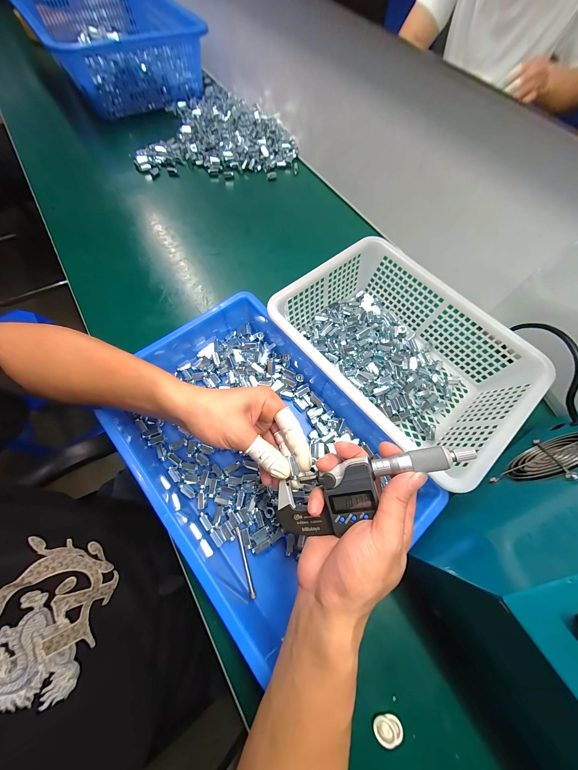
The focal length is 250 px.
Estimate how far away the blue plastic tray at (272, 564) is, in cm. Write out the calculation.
Edge pixels: (196, 318), (413, 542)
Real span ~ 38.6 cm
Span in pixels = sqrt((413 - 196)**2 + (542 - 318)**2) = 312 px
Depth = focal length * real span / span in pixels = 250 * 38.6 / 312 = 30.9 cm
